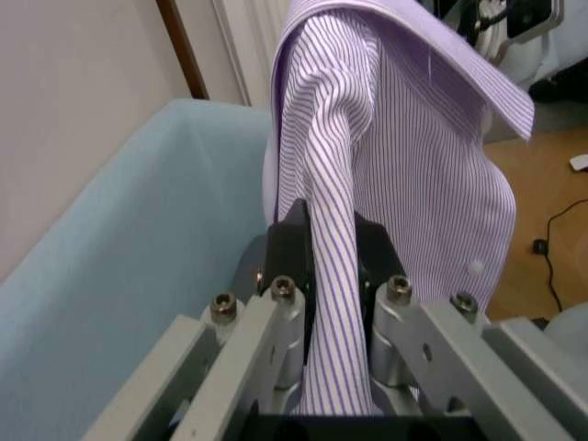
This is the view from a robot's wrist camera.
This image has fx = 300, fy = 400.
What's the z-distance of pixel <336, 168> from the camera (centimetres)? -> Around 12.6cm
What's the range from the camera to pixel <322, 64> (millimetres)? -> Around 150mm
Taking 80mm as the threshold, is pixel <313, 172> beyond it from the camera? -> Yes
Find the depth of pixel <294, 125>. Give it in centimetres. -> Around 16.0cm
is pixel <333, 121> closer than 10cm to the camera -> No
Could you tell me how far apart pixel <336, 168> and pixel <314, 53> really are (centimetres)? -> Around 5.4cm
